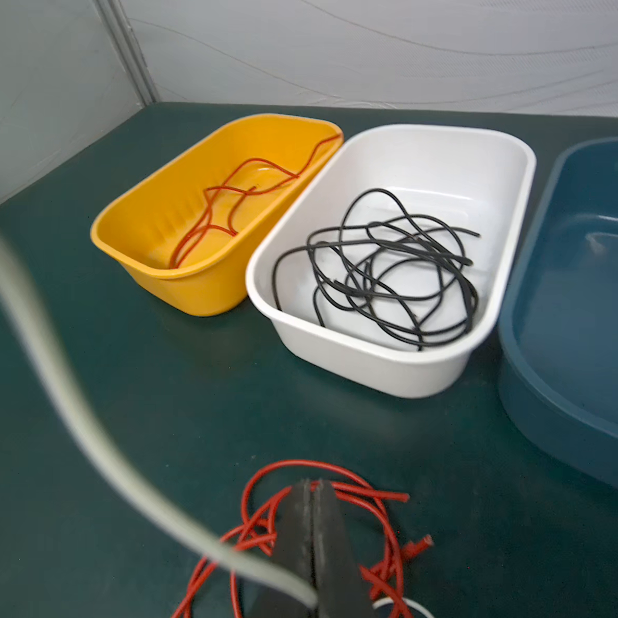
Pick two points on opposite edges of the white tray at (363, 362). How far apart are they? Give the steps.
Real span ~ 16.6 cm
Opposite edges: (282, 217), (508, 281)
Span in pixels = sqrt((508 - 282)**2 + (281 - 217)**2) = 235 px
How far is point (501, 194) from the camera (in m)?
0.312
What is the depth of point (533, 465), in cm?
19.9
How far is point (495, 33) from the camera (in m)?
0.432
